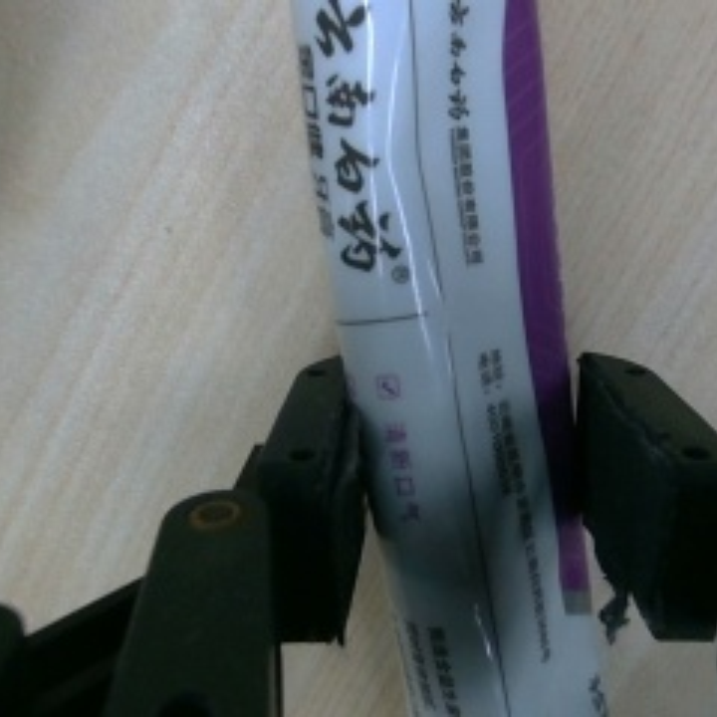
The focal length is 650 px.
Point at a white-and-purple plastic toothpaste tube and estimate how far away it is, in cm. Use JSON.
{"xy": [452, 345], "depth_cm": 6.7}
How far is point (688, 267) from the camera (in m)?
0.105
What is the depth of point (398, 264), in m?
0.064
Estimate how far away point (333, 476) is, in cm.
6.7
